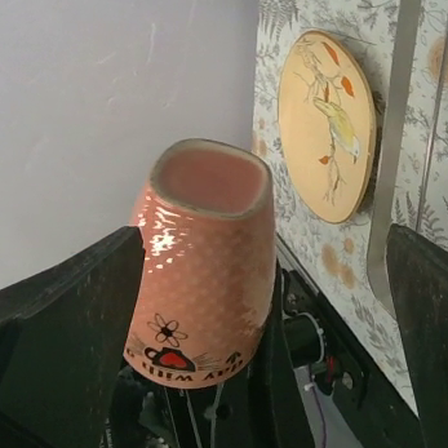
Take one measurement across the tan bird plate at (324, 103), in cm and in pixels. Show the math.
Actual size ≈ 19.8 cm
Edge pixels: (327, 35), (327, 221)
Size in pixels = 221 - 35 = 186 px
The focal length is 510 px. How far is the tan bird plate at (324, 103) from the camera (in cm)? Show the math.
Depth = focal length × actual size / size in pixels = 510 × 19.8 / 186 = 54.3 cm
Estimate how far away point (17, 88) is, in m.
0.668
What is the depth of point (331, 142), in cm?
55.7
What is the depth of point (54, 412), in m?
0.089
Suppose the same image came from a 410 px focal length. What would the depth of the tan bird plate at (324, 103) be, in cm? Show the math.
Depth = focal length × actual size / size in pixels = 410 × 19.8 / 186 = 43.6 cm
